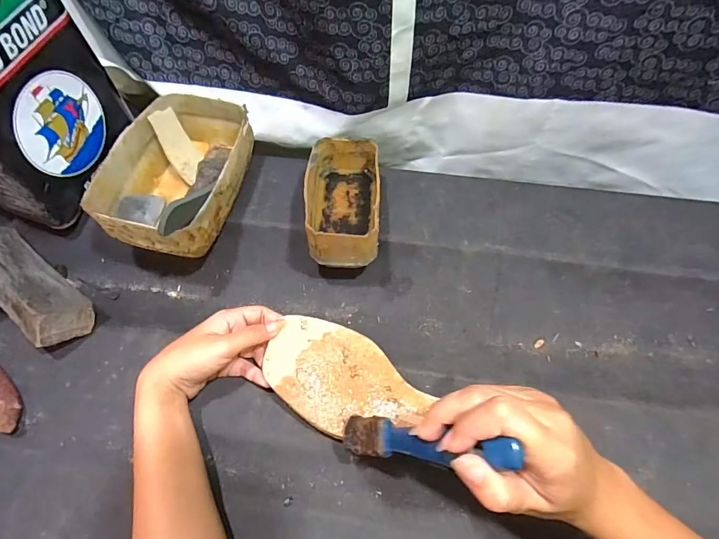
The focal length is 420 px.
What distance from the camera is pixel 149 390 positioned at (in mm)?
323

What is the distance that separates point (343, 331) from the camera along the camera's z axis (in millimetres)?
379

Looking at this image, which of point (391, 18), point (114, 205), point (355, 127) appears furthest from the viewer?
point (355, 127)

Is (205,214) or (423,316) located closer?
(205,214)

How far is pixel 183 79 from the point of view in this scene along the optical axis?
623 mm

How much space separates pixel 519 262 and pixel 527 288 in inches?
1.07

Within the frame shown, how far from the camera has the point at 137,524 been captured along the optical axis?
0.29 meters

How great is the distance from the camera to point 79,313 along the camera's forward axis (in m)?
0.39

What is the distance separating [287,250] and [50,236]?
0.28 meters

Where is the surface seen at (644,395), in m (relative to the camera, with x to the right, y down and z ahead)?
(0.258, 0.115, 0.392)

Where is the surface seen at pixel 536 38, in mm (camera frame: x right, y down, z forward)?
(224, -295, 544)

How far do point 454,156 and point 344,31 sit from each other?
297mm

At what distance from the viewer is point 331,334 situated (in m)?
0.38

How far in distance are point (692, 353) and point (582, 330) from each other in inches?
4.04

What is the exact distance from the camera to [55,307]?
14.79 inches

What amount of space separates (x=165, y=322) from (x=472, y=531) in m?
0.35

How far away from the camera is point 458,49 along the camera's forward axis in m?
0.56

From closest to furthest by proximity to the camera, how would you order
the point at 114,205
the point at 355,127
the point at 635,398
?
the point at 635,398
the point at 114,205
the point at 355,127

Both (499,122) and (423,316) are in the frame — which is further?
(499,122)

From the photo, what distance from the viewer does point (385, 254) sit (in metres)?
0.46

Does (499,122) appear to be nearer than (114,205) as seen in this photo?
No

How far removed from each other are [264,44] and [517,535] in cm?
61.3

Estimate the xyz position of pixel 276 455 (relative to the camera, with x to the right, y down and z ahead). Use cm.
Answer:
(-7.3, 16.1, 36.1)
